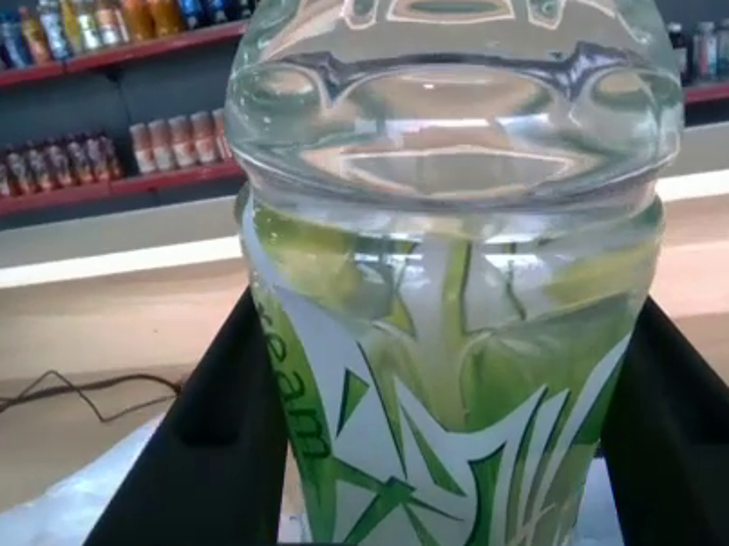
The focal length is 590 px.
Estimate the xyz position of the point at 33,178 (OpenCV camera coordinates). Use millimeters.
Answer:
(-1101, -316, 2036)

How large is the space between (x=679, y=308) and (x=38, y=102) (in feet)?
7.600

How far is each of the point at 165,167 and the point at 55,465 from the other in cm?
167.6

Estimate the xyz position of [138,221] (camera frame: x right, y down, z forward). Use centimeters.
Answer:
(-22.6, -5.1, 60.9)

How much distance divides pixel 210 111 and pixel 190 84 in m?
0.111

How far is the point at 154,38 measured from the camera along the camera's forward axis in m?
1.924

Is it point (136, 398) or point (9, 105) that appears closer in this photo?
point (136, 398)

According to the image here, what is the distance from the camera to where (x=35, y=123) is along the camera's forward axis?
223.7 cm

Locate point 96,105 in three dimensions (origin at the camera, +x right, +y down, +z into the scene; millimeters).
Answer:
(-960, -603, 2194)

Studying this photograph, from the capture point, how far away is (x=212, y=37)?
188.9 centimetres

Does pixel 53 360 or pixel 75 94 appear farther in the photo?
pixel 75 94

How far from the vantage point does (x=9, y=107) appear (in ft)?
7.261

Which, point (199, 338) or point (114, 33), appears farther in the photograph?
point (114, 33)

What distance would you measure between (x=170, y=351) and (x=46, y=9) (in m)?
1.695

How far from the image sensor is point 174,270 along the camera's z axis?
597 millimetres

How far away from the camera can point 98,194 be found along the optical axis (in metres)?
2.036

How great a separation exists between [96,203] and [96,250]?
74.85 inches

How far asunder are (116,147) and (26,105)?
35.7 cm

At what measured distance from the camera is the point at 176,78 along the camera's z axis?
7.008ft

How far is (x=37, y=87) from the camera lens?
2174mm

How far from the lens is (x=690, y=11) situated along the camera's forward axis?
185.5 centimetres
